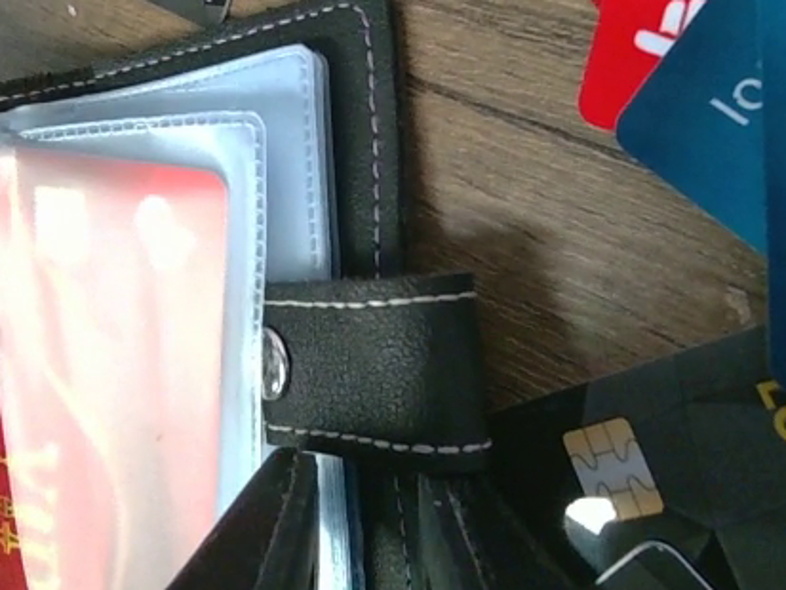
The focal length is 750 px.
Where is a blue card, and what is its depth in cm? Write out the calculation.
Position in the image: (693, 128)
Edge pixels: (632, 102), (761, 99)
Apparent span = √((761 - 632)² + (102 - 99)²) = 129 px
Real span ≈ 1.3 cm
Distance from the camera = focal length · real span / apparent span = 750 · 1.3 / 129 = 7.6 cm
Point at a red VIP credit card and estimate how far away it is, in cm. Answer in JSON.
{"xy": [105, 248], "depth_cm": 10.6}
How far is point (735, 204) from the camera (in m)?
0.08
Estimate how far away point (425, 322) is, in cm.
8.3
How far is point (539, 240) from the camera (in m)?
0.09
